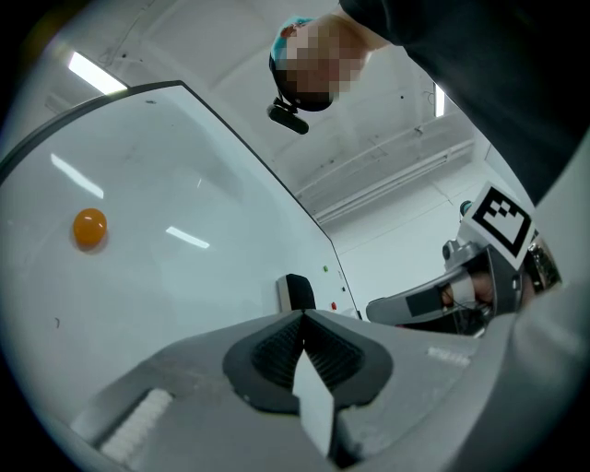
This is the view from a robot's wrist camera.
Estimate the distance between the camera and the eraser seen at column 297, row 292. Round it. approximately 0.2 meters
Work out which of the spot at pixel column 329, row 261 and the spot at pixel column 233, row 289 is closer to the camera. the spot at pixel column 233, row 289
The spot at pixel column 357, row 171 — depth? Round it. approximately 2.6 meters
